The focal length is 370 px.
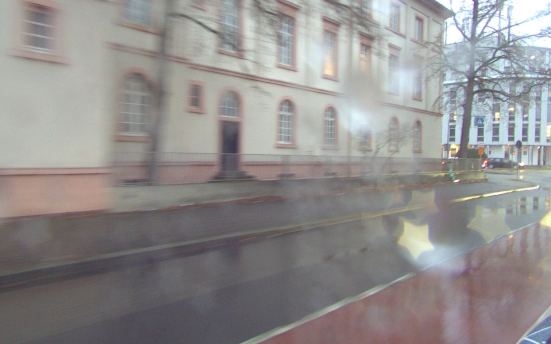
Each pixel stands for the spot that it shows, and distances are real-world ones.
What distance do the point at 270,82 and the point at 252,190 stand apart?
772 centimetres

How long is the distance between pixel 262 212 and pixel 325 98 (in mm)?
12316

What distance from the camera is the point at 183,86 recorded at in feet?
43.9

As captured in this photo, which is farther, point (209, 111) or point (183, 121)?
point (209, 111)

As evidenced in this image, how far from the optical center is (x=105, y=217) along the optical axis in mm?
7601

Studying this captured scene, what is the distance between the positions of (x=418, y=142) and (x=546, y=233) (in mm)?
21324

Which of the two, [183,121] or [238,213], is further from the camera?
[183,121]

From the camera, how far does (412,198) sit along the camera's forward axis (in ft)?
43.2

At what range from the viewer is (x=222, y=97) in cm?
1537

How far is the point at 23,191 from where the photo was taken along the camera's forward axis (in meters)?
6.80

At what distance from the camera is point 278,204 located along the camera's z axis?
1048 cm

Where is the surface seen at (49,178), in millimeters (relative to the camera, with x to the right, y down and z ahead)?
(-4613, 128, 7098)

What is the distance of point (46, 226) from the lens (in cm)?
673

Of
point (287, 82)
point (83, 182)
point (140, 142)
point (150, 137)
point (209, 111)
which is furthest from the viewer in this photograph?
point (287, 82)

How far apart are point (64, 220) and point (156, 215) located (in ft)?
6.21

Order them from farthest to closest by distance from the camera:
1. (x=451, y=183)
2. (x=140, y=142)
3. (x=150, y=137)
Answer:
(x=451, y=183)
(x=140, y=142)
(x=150, y=137)

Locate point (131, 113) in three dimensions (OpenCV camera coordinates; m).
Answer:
(-5.06, -1.98, 12.36)

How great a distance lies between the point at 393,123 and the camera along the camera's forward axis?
25.6 meters

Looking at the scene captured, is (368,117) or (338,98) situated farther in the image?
(368,117)

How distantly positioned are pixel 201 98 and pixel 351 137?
409 inches

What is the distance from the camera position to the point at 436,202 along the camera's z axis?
12799mm

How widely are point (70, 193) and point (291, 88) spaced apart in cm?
1269

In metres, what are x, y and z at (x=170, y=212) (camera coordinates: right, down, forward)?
(-2.54, 0.93, 8.67)
